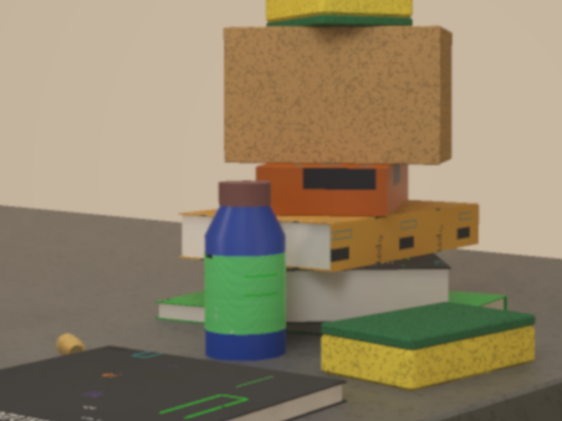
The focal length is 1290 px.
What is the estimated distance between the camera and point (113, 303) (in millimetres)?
935

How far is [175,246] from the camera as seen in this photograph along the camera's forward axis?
4.219 feet

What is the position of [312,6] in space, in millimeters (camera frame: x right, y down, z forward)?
(20, -128, 810)

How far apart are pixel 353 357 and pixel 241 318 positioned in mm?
81

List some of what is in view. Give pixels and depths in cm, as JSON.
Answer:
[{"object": "sponge", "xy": [341, 3], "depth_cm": 80.3}, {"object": "box", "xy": [335, 189], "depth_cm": 80.0}]

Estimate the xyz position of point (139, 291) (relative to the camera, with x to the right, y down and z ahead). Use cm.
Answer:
(-10.7, 6.1, 99.3)

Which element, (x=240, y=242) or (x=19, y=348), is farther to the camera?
(x=19, y=348)

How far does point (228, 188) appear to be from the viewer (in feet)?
2.395

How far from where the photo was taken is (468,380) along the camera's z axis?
669 mm

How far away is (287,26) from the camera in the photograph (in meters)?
0.828

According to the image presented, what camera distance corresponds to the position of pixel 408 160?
0.817m

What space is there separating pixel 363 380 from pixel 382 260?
144 mm

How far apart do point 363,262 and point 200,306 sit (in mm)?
124

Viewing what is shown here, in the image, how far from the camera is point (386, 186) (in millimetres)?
794

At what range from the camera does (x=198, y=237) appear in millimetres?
825

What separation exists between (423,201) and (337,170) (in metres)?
0.132
